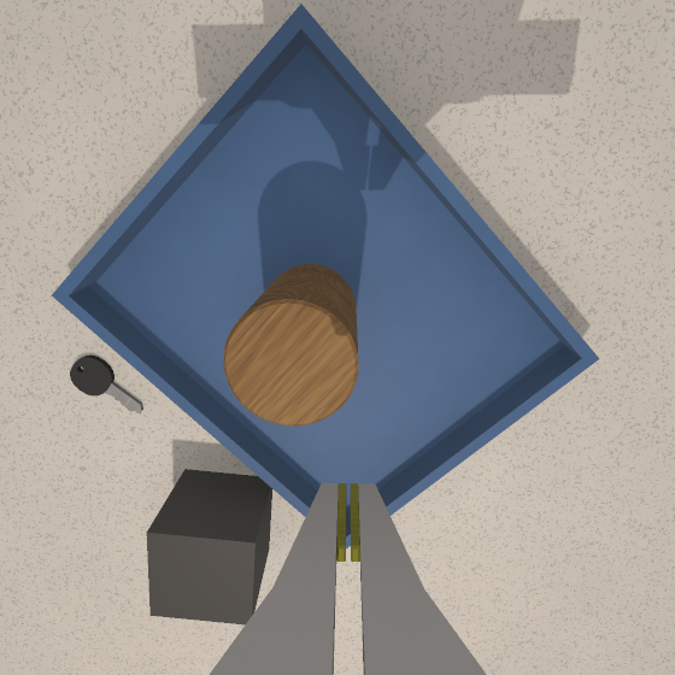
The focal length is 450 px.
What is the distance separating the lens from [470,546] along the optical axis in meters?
0.298

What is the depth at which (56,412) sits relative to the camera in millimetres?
277

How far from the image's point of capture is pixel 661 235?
0.235 m

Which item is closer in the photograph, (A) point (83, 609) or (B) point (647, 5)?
(B) point (647, 5)

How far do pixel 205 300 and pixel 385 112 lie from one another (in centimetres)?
13.3

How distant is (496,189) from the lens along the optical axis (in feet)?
0.757

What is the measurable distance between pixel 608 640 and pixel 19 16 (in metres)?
0.511

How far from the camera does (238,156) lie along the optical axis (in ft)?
0.744

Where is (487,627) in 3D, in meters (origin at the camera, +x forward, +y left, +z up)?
(0.319, -0.106, -0.204)

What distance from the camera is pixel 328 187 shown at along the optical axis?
0.230 metres

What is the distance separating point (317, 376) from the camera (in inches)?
6.59

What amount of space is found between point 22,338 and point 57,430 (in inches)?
2.41

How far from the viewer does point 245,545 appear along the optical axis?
0.234 metres

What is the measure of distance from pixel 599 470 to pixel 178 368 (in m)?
0.262

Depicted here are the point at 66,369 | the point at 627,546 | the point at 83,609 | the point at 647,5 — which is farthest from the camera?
the point at 83,609

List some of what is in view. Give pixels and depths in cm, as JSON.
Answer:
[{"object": "key", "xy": [101, 381], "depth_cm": 26.6}, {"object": "cylinder", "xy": [295, 347], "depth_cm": 16.4}, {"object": "tray", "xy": [357, 218], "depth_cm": 23.4}, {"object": "block", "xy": [210, 547], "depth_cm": 23.5}]

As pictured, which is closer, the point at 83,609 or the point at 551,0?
the point at 551,0

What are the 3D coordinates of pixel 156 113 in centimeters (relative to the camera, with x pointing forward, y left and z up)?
(22.5, 9.0, 11.1)
